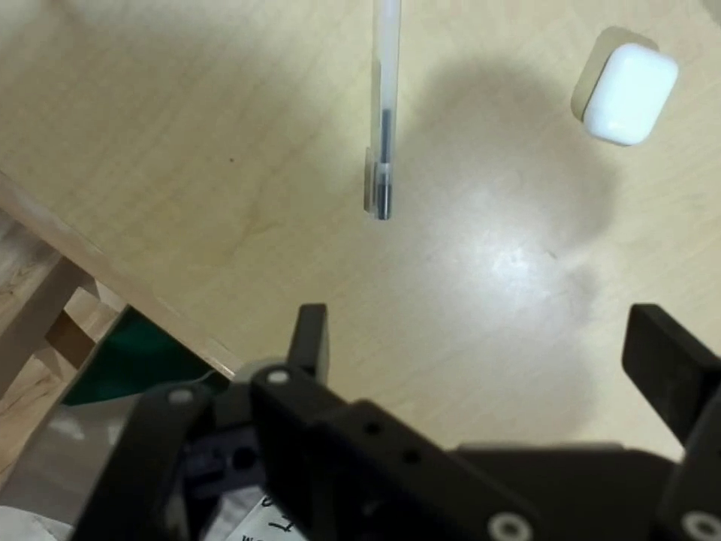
[INFO] range to the spot at 643,313: 14.8cm
[INFO] camera depth of the spot at 164,43: 28.9cm
[INFO] camera-to-spot at 372,376 distance: 40.7cm
[INFO] farther from viewpoint the spot at 683,439 vs the spot at 636,429: the spot at 636,429
[INFO] the spot at 439,229 depth value: 35.8cm
[INFO] the spot at 496,375 z-depth: 42.2cm
